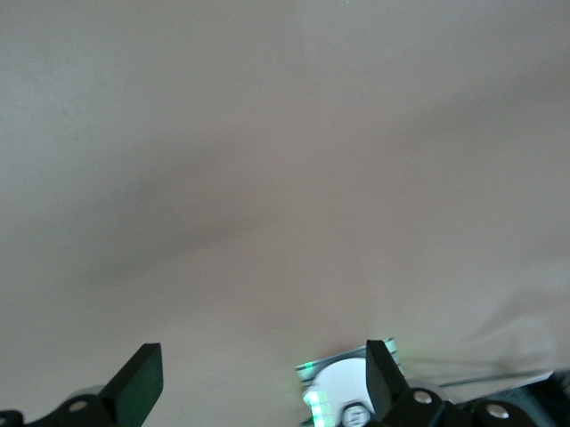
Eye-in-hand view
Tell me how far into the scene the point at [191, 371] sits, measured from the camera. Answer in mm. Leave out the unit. 612
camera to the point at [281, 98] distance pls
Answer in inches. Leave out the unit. 17.1
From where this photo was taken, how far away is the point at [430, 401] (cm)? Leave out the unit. 10.1
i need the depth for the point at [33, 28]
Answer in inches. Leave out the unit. 14.9
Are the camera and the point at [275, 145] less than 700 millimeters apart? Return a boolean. True
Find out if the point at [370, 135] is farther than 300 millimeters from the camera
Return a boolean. True
